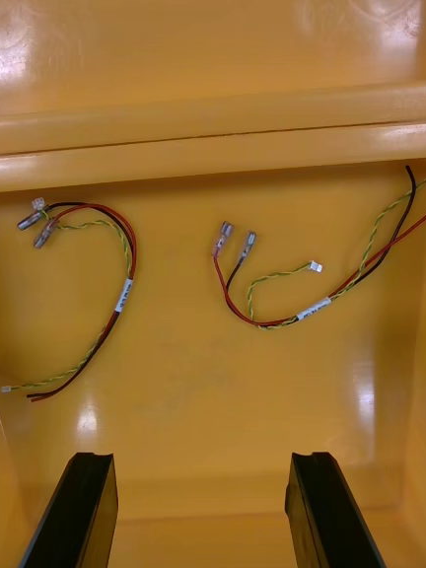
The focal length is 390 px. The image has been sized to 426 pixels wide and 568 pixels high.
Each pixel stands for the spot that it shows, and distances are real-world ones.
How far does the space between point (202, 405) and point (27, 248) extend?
0.161m

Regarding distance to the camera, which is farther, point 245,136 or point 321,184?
point 321,184

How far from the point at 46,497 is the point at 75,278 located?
0.188 meters

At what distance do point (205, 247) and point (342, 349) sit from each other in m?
0.120

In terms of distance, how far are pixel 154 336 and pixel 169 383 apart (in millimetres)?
38

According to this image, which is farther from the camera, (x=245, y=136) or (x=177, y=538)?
(x=177, y=538)

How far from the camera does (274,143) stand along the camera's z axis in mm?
164

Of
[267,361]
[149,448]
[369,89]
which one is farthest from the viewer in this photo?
[149,448]

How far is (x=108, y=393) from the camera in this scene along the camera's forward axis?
27.7 cm

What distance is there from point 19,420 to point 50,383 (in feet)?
0.140

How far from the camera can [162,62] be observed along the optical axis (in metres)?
0.210

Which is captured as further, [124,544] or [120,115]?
[124,544]

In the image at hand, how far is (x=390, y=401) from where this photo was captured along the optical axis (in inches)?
11.32

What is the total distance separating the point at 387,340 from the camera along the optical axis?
0.271 meters

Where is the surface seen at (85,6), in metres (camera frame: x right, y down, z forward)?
(-0.068, -0.147, 0.199)

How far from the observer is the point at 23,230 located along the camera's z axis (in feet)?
0.759

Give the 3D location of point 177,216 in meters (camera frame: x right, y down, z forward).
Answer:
(-0.022, -0.041, 0.238)

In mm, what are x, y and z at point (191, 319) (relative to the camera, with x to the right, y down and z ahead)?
(-14, 23, 260)

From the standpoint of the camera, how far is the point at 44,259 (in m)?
0.243

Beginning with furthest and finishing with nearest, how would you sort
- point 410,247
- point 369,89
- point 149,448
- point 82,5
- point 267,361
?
point 149,448 > point 267,361 > point 410,247 > point 82,5 > point 369,89

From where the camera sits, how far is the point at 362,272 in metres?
0.253

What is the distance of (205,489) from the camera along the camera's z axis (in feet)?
1.010
